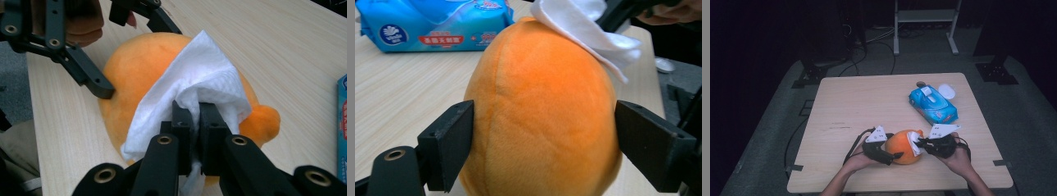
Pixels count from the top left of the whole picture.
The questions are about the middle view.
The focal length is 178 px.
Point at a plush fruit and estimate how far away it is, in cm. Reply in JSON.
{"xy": [543, 113], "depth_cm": 7.5}
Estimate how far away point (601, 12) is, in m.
0.11
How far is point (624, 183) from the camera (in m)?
0.16
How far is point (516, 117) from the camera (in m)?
0.08
